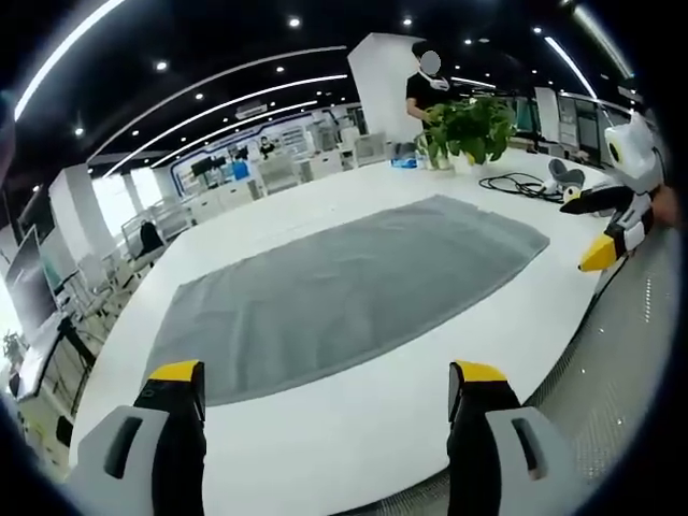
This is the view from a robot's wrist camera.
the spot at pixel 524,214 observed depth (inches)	15
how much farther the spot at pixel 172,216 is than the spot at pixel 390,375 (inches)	81
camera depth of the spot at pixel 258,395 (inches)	8
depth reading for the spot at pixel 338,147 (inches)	119
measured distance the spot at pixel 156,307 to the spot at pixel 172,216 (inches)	101
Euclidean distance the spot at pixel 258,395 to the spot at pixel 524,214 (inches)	23
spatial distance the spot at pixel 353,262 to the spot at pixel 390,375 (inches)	8
